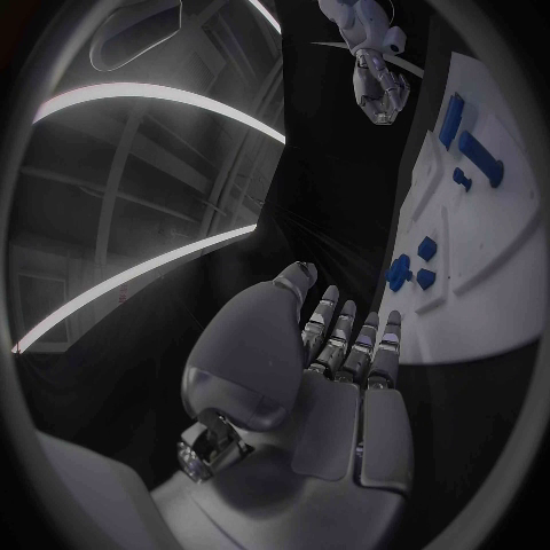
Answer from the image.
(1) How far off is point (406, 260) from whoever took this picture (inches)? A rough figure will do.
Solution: About 8 inches from the camera.
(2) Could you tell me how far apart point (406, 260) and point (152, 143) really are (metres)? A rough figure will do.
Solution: Around 2.79 metres.
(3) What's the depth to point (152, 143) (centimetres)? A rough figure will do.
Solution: Roughly 152 centimetres.
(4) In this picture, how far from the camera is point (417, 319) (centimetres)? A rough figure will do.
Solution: 13 centimetres, roughly.
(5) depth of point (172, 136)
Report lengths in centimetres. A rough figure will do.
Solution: It's about 172 centimetres away.
